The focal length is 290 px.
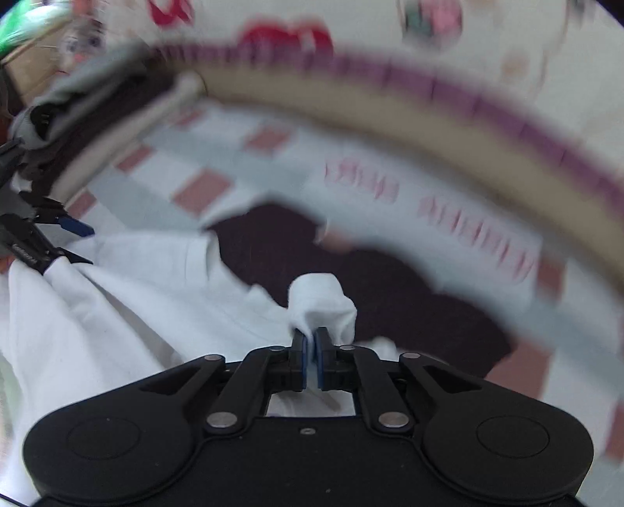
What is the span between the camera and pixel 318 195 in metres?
0.317

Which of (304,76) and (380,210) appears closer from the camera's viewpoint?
(380,210)

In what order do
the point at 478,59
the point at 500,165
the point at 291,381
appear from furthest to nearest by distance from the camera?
the point at 500,165
the point at 478,59
the point at 291,381

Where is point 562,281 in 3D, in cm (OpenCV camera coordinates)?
(29.3, 0.6, 24.6)

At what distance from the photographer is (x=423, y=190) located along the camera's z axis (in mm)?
317

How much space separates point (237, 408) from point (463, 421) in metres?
0.052

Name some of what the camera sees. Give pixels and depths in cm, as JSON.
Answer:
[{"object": "cover", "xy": [390, 47], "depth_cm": 26.3}]

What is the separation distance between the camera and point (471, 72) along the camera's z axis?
23.0 cm

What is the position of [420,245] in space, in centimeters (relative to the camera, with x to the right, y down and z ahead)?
(11.1, -3.1, 27.7)

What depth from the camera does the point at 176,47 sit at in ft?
1.402

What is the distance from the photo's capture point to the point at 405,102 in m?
0.317

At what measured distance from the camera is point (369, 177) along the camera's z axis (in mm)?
331

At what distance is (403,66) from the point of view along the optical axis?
0.276 meters

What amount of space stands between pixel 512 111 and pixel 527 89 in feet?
0.119

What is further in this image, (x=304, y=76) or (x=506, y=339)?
(x=304, y=76)

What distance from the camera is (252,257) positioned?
27.5cm

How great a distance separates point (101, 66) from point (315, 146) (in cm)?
40.4

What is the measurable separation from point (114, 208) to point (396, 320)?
1.243 ft
